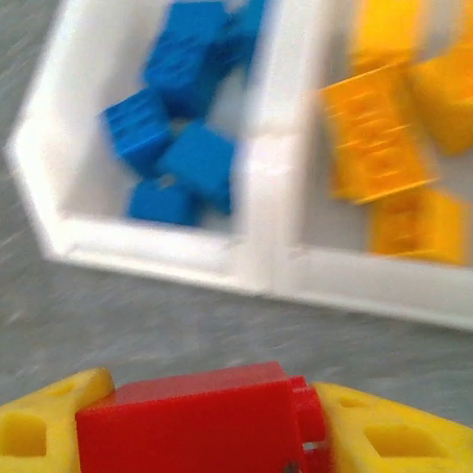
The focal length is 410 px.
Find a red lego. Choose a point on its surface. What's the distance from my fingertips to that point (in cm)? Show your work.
Where the fingertips would meet: pixel (219, 399), depth ≈ 9.3 cm
Red lego: pixel (193, 438), depth ≈ 6.6 cm
Forward = object depth - fingertip depth = 6.6 - 9.3 = -2.7 cm
Right of the fingertips ≈ -0.4 cm
Down from the fingertips ≈ -0.4 cm
Straight-line distance = √(forward² + right² + down²) = √((-2.7)² + (-0.4)² + (-0.4)²) = 2.8 cm
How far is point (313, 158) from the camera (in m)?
0.229
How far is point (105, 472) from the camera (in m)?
0.065
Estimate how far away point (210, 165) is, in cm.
20.9
